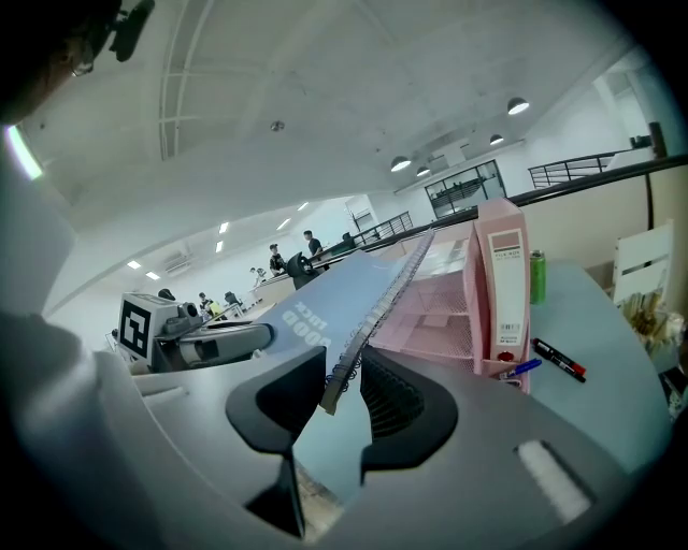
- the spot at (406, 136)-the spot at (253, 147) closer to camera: the spot at (253, 147)
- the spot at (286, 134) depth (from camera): 249 cm
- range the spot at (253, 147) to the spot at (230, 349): 338 cm
